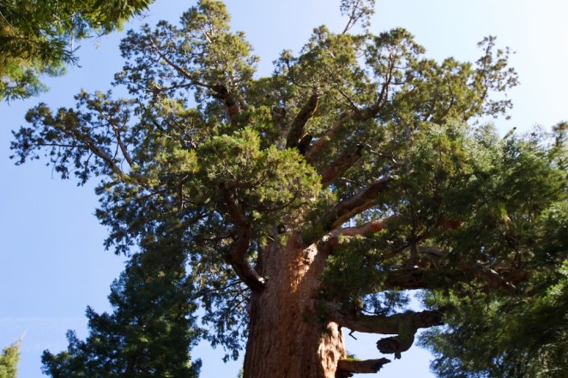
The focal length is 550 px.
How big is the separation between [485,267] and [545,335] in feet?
5.13

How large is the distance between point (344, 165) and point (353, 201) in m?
1.17

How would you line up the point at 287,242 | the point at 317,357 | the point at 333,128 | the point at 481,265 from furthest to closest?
the point at 333,128 > the point at 287,242 > the point at 317,357 > the point at 481,265

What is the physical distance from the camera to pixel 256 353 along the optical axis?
7.94 m

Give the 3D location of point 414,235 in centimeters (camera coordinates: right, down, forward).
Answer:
(166, 59, 693)

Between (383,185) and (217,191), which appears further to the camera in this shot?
(383,185)

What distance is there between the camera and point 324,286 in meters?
7.57

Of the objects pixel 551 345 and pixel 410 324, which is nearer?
pixel 551 345

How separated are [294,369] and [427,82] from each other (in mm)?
5741

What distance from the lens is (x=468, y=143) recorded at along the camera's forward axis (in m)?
6.94

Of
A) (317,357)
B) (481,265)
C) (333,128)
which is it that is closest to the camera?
(481,265)

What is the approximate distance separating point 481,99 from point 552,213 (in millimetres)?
6065

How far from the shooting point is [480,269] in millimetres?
6434

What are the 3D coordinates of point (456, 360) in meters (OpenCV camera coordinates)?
(3.29, 3.28, 10.43)

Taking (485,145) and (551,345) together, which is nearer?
(551,345)

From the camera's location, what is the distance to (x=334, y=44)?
10.2m

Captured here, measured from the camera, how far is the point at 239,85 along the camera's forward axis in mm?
11281

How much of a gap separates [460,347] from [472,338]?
133 centimetres

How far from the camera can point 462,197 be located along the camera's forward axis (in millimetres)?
6234

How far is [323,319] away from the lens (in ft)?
24.3

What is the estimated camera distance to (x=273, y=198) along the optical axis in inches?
281

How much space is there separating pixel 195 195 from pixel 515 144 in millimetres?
4052

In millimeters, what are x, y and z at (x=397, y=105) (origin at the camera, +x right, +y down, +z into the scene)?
(2041, -1494, 9797)
